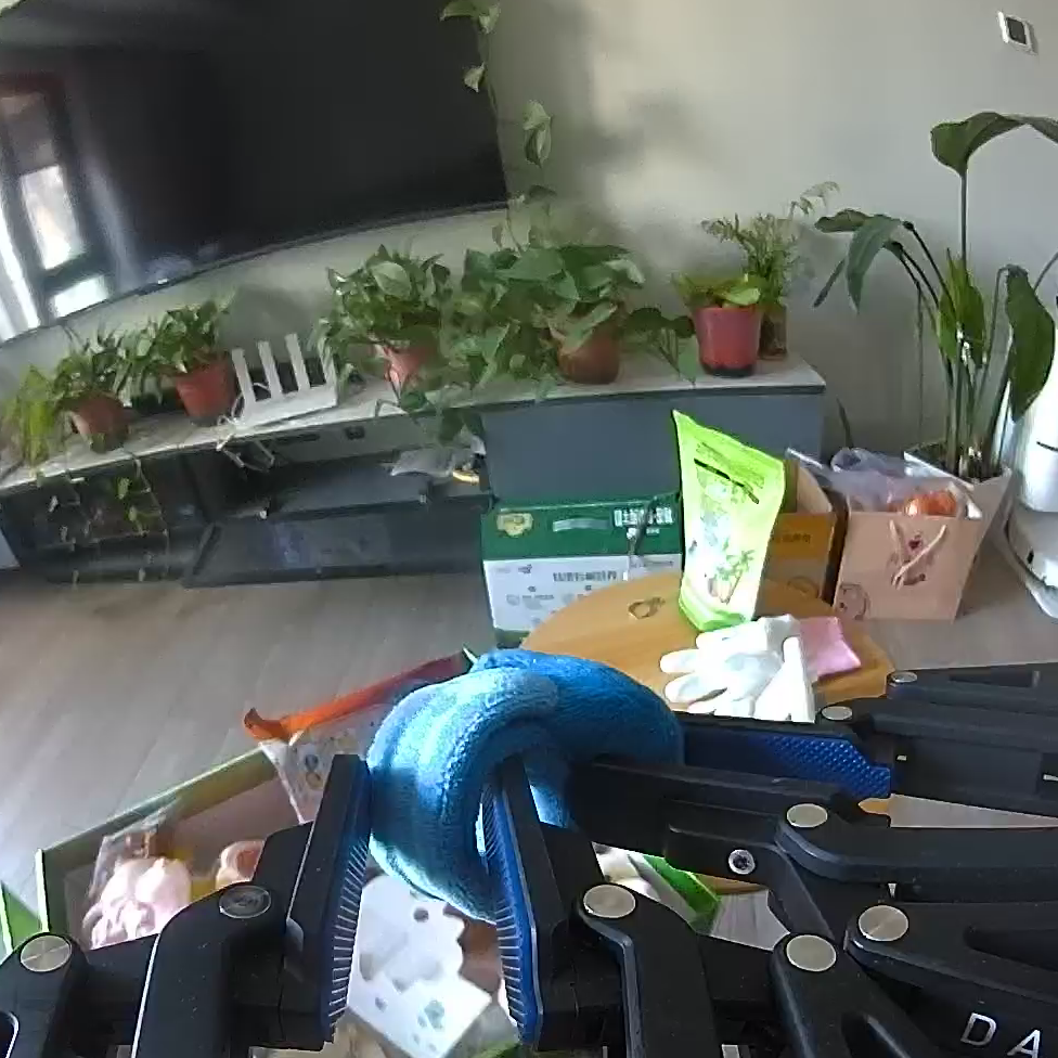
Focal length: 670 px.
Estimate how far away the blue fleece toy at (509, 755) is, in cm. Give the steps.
Physical size ≈ 5.5 cm
Edges: (379, 863), (613, 670)
Apparent size = √((613 − 379)² + (863 − 670)²) = 303 px
Depth = focal length × physical size / apparent size = 670 × 5.5 / 303 = 12.2 cm
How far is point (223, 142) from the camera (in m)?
1.143
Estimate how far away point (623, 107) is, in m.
1.041
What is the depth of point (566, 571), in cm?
111.5
